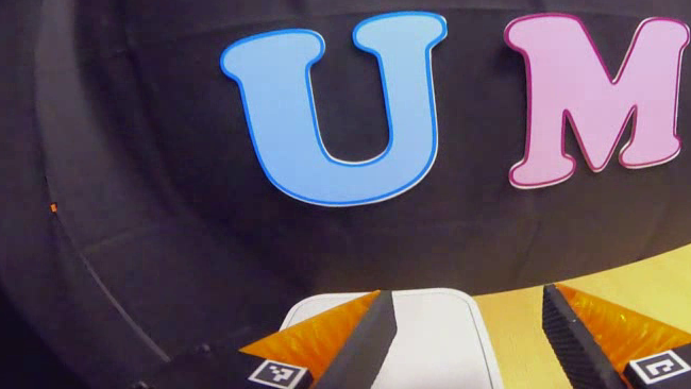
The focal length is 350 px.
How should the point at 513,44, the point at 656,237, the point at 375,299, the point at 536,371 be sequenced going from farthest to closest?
the point at 656,237
the point at 536,371
the point at 513,44
the point at 375,299

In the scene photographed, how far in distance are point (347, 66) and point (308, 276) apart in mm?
482

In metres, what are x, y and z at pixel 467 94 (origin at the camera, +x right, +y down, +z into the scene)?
(0.176, -0.168, 0.457)

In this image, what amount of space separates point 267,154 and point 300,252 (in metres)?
0.235

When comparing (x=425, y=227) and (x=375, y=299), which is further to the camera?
(x=425, y=227)

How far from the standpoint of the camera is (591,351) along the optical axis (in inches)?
2.94

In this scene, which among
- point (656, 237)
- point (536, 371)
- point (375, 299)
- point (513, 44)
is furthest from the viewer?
point (656, 237)

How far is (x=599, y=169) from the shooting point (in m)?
0.473

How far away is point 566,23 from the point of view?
358mm

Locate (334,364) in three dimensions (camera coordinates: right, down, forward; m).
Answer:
(-0.009, 0.061, 0.098)

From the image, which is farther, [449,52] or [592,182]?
[592,182]

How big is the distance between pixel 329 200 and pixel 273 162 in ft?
0.385

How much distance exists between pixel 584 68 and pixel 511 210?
0.311 m

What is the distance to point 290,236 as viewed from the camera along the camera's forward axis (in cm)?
65.4

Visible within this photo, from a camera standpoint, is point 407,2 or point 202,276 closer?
point 407,2

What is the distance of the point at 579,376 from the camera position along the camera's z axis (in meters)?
0.077

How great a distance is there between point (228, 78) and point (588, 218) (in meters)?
0.714

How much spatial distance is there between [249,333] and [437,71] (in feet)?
2.753

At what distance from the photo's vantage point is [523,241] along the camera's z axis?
1.937 feet

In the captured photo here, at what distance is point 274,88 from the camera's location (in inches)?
19.48

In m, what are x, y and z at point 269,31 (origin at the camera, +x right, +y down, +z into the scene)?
(-0.134, -0.264, 0.457)

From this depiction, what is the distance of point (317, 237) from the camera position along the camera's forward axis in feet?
2.123

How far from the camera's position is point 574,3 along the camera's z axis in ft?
1.116
